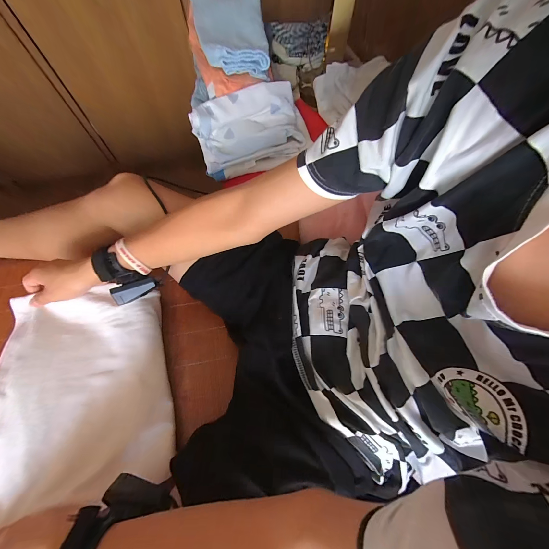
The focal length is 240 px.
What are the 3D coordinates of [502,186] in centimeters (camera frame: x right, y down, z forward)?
(15.6, -6.0, 16.2)

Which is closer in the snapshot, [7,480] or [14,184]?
[7,480]

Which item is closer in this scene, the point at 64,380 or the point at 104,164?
the point at 64,380

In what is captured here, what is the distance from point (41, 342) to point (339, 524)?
46.8 centimetres

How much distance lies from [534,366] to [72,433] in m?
0.525

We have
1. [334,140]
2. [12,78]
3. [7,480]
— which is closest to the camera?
[334,140]

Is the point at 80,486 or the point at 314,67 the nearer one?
the point at 80,486

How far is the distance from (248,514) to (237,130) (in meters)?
0.607

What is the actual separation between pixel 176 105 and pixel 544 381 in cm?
160.0

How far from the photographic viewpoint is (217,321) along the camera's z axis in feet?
1.613

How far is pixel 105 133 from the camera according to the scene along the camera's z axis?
4.090 ft

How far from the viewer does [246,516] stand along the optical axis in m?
0.202

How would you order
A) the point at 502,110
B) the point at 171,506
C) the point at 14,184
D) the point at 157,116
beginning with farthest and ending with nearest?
the point at 14,184 → the point at 157,116 → the point at 171,506 → the point at 502,110

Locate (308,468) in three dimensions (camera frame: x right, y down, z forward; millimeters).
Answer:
(40, 227, 277)

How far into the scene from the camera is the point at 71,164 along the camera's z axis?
1.350 metres

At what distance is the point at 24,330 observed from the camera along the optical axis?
1.239 ft

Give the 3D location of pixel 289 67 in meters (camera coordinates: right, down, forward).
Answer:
(0.045, -0.626, 0.717)

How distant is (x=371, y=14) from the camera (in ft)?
2.322

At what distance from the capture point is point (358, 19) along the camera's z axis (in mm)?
712

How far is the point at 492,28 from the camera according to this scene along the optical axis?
0.140m

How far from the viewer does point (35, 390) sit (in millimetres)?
344

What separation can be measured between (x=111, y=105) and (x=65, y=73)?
0.582 ft

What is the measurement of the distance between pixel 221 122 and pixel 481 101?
1.600ft
